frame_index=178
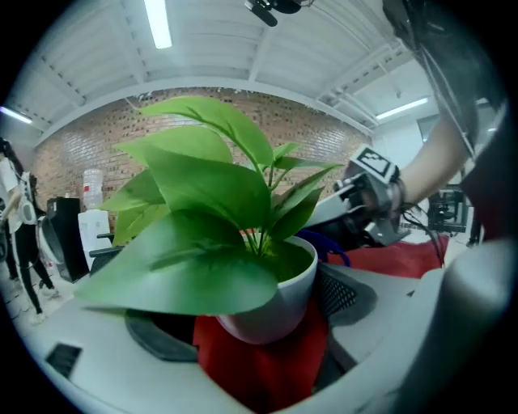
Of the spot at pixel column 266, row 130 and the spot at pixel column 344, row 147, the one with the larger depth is the spot at pixel column 344, row 147.
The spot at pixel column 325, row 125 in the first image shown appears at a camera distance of 2.45 meters.
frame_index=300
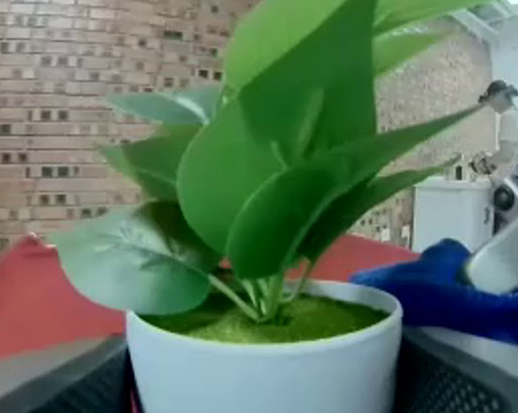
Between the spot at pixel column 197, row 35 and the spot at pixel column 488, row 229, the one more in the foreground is the spot at pixel column 197, row 35.
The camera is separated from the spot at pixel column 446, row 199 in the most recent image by 2.69 meters.
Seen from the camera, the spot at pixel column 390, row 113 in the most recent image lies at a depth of 2.68 meters.
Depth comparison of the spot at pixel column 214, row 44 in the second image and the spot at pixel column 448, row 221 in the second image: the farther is the spot at pixel column 448, row 221 in the second image.
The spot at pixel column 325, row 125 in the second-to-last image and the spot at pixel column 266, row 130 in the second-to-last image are 1.70 meters apart.
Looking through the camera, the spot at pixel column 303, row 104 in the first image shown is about 2.23 meters away.
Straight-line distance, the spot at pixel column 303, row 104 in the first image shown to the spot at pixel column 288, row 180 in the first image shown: 1.94 meters.
